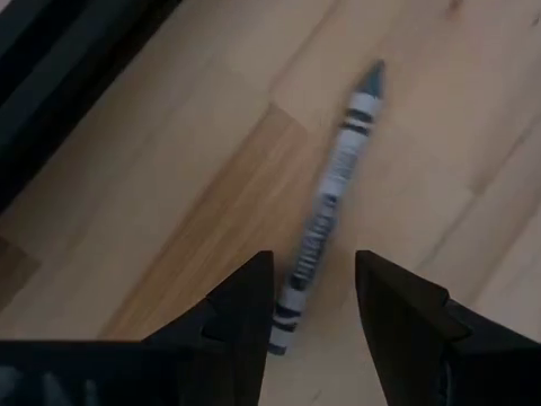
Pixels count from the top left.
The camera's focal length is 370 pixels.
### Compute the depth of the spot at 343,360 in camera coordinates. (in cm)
10.6 cm

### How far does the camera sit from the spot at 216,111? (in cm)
10.1 cm

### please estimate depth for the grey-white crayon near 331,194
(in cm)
10.4 cm

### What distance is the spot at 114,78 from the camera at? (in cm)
9.7 cm

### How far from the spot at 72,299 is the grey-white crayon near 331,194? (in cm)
7.6 cm

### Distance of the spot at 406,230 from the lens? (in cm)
10.7 cm

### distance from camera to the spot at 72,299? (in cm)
9.9 cm

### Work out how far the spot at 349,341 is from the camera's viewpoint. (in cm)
10.6 cm

